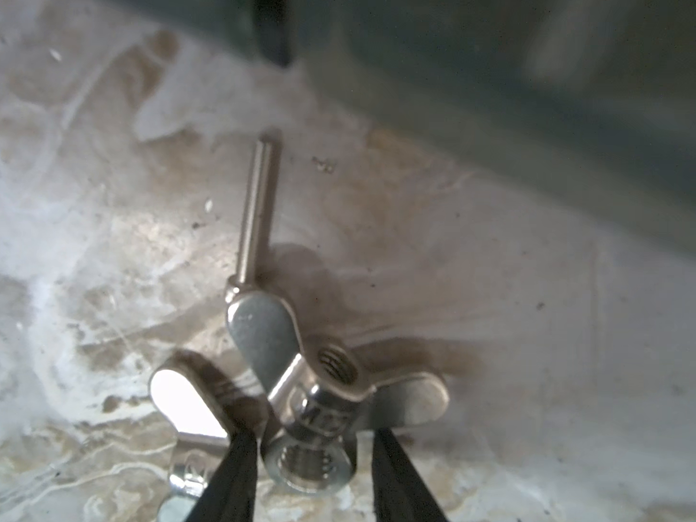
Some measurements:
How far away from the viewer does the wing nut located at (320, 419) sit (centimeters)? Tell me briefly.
In this image, the depth of the wing nut located at (320, 419) is roughly 7.2 cm.
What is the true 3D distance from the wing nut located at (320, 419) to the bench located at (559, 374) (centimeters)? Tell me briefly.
Straight-line distance, the wing nut located at (320, 419) to the bench located at (559, 374): 6.0 cm.
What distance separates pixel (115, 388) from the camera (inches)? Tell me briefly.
From the lens, pixel (115, 388) is about 3.7 in away.
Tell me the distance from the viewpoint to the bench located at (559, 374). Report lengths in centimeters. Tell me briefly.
The distance between the lens and the bench located at (559, 374) is 8.6 cm.
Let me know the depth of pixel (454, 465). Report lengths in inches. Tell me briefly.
Looking through the camera, pixel (454, 465) is about 3.9 in away.
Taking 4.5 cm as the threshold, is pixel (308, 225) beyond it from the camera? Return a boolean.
True
